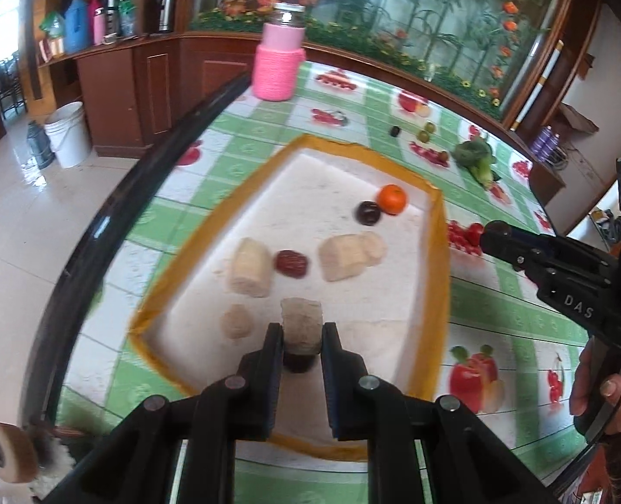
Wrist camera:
Prompt: Distance, the point at 317,45 to the point at 169,359 in centimeters? Leave out the unit.
Response: 129.7

Prompt: Note to self: check how much farther the point at 317,45 is from the camera than the point at 169,359. Measure in centimeters. Leave out the unit.
Response: 79.4

Prompt: Give me the range from the camera to the point at 77,306. Measure in centimeters. Leave out the unit.
Response: 14.7

Prompt: What depth would a depth sensor at the camera report for the point at 354,463 in centimeters? Leave out the unit.
Response: 14.4

